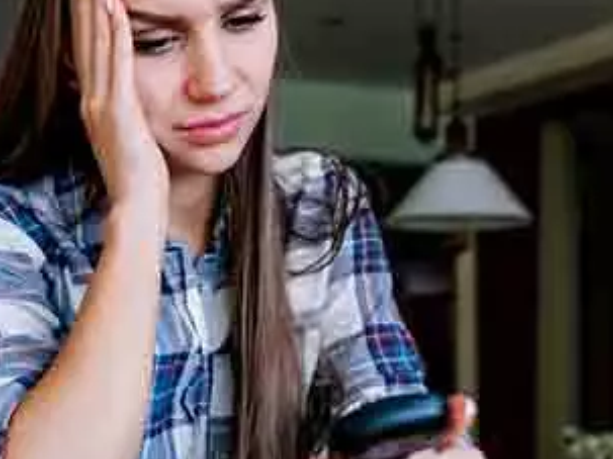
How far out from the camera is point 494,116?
659 centimetres

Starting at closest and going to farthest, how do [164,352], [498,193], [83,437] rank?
[83,437] → [164,352] → [498,193]

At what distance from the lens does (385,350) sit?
103 centimetres

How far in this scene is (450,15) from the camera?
17.3 feet

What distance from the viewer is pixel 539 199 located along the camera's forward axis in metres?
6.74

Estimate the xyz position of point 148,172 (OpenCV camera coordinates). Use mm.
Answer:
(-93, -33, 859)

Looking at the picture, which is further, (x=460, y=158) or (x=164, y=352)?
(x=460, y=158)

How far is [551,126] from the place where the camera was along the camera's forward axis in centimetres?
674

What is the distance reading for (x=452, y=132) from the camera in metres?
4.07

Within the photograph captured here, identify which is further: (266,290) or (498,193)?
(498,193)

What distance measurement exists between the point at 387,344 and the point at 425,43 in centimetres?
326

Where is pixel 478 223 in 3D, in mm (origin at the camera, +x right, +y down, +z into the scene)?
(465, -17, 3987)

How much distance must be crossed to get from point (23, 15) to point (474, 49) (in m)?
5.15

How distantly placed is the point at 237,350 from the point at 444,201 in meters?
2.91

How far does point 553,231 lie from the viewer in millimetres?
6737

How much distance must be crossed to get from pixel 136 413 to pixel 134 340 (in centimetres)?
4

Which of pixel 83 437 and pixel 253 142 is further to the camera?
pixel 253 142

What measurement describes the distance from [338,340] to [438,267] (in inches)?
271

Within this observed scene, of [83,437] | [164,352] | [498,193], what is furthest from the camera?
[498,193]

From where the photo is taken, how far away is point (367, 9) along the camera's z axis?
17.2 feet

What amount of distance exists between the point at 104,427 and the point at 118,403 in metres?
0.02

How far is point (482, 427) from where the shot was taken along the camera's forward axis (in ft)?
22.0

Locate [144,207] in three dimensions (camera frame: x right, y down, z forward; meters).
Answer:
(-0.10, -0.01, 0.85)
